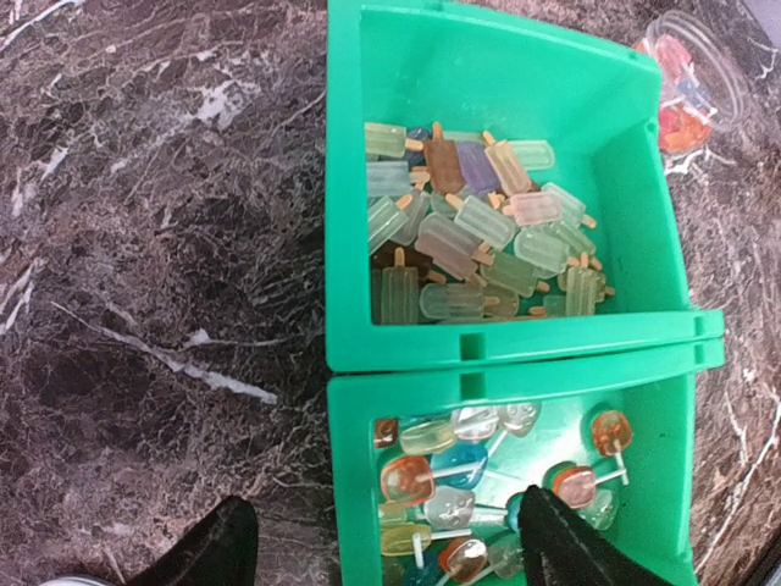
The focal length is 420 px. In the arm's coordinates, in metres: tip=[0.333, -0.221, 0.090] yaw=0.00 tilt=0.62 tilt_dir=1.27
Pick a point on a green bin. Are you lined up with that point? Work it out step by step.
Green bin: pixel (413, 61)
Where the gripper would land if it went straight down: (390, 516)
Gap right in the picture ≈ 0.016 m
Gap up in the picture ≈ 0.147 m
Picture right, in the arm's axes = (cos(yaw), sin(yaw)) = (cos(0.00), sin(0.00)) = (1.000, 0.000)
Picture up, in the arm's axes = (-sin(yaw), cos(yaw)) = (0.000, 1.000)
Move = gap right · picture right + gap up · picture up = 0.016 · (1.000, 0.000) + 0.147 · (0.000, 1.000) = (0.016, 0.147) m
New position = tip + move = (0.333, -0.221) + (0.016, 0.147) = (0.349, -0.074) m
Distance to move = √(0.016² + 0.147²) = 0.148 m
Lined up (within 0.02 m)? 0.148 ≥ 0.02, so no
